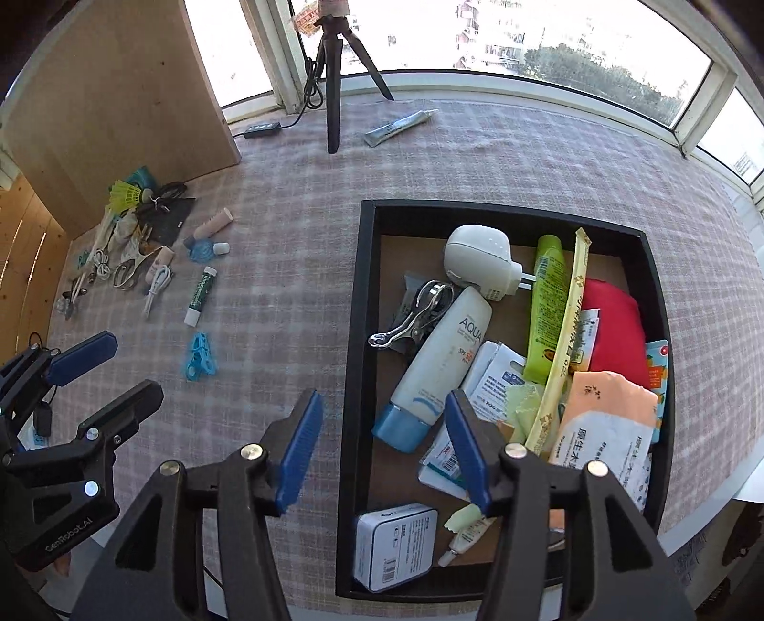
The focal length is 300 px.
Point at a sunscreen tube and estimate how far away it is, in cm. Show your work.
Pixel: (439, 363)
Endpoints: (415, 356), (460, 384)
Size in the image = √((460 − 415)² + (384 − 356)²) = 53 px
Real size ≈ 4.2 cm
Distance = focal length × real size ÷ size in the image = 300 × 4.2 ÷ 53 = 23.8 cm
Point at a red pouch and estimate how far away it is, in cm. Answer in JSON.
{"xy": [610, 330], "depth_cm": 20.2}
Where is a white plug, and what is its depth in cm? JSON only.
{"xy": [479, 261], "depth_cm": 22.2}
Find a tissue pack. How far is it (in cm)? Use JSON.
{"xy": [601, 421], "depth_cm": 13.8}
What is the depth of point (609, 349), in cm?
19.3
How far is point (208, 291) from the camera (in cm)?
29.7
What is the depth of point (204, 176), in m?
0.359
